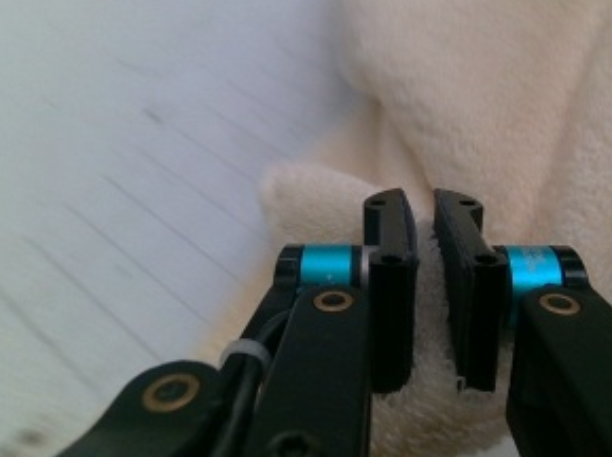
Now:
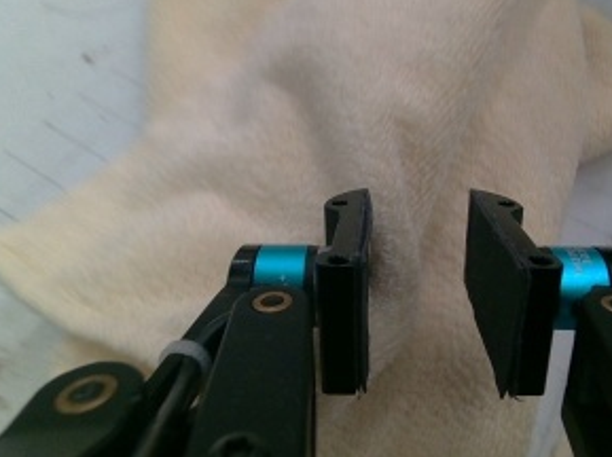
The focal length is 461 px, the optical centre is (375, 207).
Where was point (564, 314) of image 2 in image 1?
on the gripper
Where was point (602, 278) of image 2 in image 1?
on the gripper
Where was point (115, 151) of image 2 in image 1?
[173, 213]
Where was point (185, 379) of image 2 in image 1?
on the gripper
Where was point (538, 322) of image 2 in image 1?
on the gripper
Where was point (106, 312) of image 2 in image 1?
hidden
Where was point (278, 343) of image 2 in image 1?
on the gripper
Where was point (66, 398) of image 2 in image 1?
on the gripper
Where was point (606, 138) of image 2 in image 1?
out of view
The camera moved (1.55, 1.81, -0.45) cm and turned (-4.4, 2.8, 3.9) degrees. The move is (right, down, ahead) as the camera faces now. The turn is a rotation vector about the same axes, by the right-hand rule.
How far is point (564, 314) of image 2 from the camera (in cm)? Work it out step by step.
Match in image 1: it moves with the camera, so can't triangulate
Estimated depth ≈ 7.8 cm
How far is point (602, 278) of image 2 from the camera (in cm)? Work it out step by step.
Match in image 1: it moves with the camera, so can't triangulate
Estimated depth ≈ 7.9 cm
